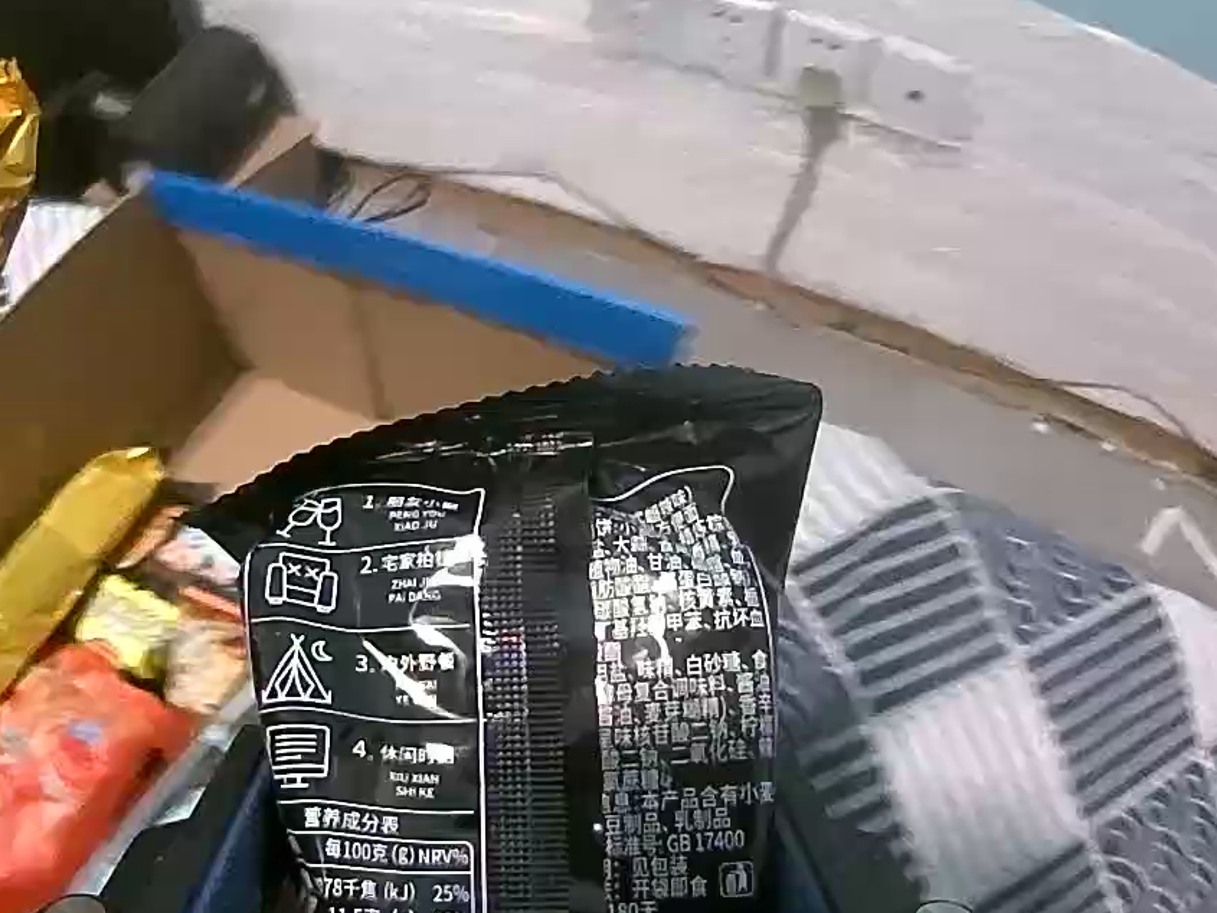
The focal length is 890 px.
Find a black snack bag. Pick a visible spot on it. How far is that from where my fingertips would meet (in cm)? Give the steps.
Where the fingertips would meet: pixel (515, 775), depth ≈ 12.9 cm
Black snack bag: pixel (533, 735), depth ≈ 9.9 cm
Ahead = object depth - fingertip depth = 9.9 - 12.9 = -3.0 cm
Right of the fingertips ≈ 0.2 cm
Down from the fingertips ≈ -1.3 cm
Distance = sqrt(ahead^2 + right^2 + down^2) = sqrt((-3.0)^2 + 0.2^2 + (-1.3)^2) = 3.3 cm
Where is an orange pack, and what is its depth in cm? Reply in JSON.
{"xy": [43, 792], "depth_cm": 21.6}
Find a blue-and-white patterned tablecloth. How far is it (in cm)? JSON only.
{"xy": [1052, 691], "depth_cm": 28.8}
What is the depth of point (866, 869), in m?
0.083
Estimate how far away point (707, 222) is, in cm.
86.3
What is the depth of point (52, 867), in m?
0.194
